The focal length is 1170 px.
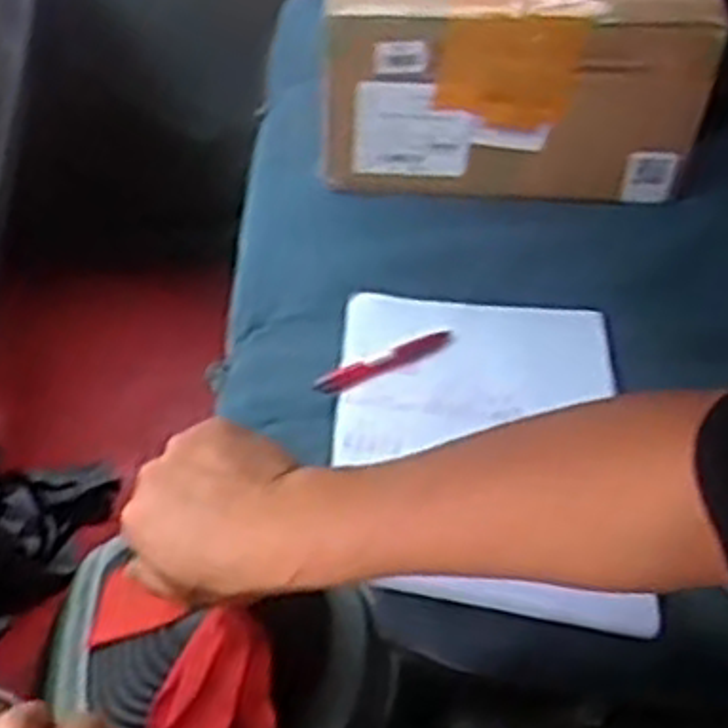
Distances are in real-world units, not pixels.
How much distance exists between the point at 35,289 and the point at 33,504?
10.85 inches

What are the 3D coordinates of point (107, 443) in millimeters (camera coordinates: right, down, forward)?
(-310, 97, 1402)

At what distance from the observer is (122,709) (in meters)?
0.783

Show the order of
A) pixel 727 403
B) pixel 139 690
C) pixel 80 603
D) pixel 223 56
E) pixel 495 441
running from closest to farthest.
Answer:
pixel 727 403 → pixel 495 441 → pixel 139 690 → pixel 80 603 → pixel 223 56

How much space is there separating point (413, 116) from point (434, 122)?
0.019 metres

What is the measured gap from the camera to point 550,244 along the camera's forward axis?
101.9cm

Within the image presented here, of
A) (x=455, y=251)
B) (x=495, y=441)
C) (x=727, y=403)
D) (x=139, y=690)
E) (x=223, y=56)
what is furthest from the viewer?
(x=223, y=56)

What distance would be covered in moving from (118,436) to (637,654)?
80.9 centimetres

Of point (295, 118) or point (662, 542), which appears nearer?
point (662, 542)

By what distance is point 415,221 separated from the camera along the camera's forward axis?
1.040 meters

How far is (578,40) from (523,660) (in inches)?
19.09

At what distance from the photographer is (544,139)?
1.010 meters

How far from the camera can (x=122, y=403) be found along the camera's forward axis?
1.406m

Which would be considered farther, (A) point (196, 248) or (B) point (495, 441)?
(A) point (196, 248)

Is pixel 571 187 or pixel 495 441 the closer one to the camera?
pixel 495 441

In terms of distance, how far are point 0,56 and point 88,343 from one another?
16.52 inches

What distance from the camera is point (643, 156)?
40.60 inches

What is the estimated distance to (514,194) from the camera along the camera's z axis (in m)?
1.063

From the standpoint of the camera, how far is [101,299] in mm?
1428

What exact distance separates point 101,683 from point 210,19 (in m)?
0.834

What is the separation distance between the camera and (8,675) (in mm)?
1163

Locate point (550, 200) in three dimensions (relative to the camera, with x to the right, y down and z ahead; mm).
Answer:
(167, -148, 1064)

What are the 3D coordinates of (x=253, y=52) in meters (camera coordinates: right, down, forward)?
(-0.132, -0.375, 1.387)
